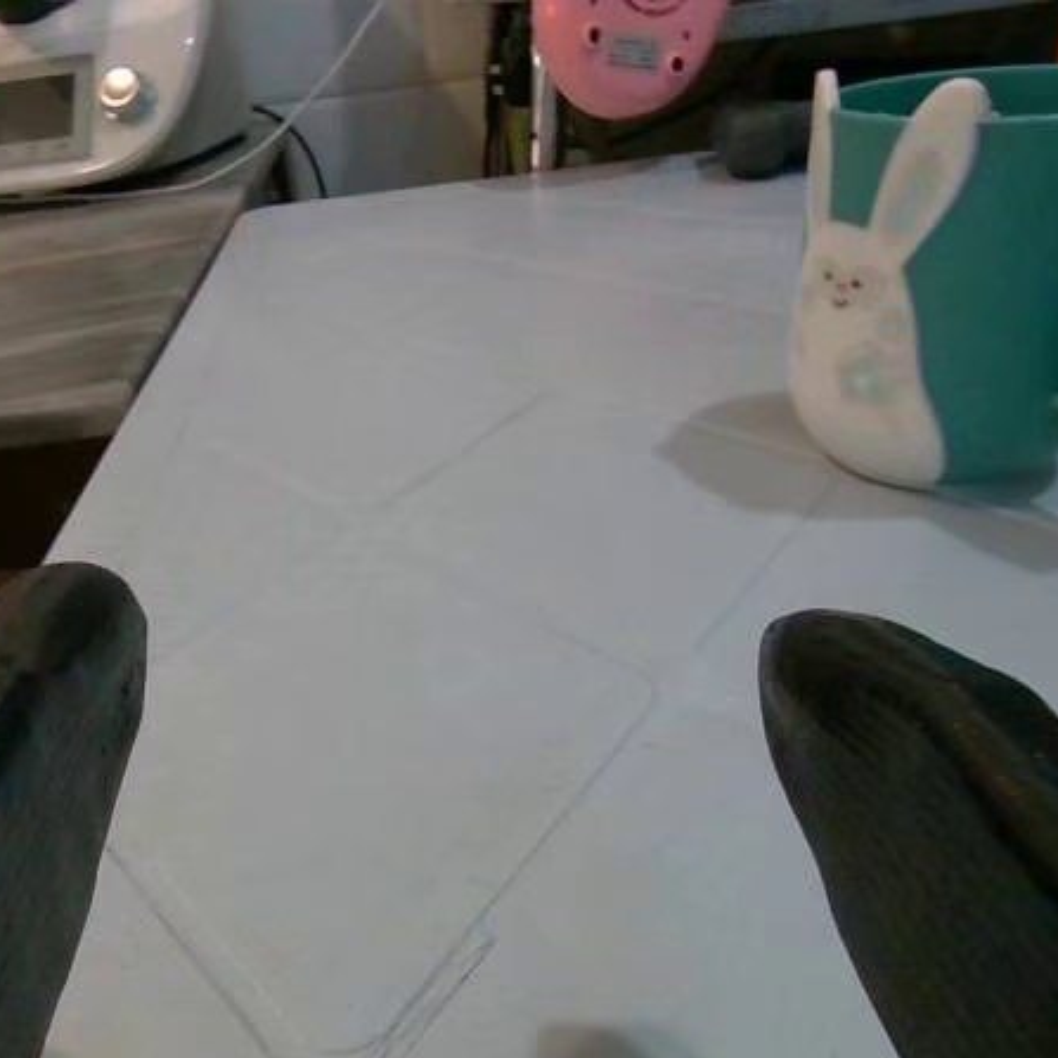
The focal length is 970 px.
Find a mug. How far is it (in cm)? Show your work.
Position in the image: (966, 313)
Endpoints: (966, 72), (966, 479)
Span in the image = 479 - 72 = 407 px
True span ≈ 9.7 cm
Distance = focal length · true span / span in the image = 970 · 9.7 / 407 = 23.1 cm
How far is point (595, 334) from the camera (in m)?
0.392
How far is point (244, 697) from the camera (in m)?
0.222
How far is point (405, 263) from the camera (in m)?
0.515
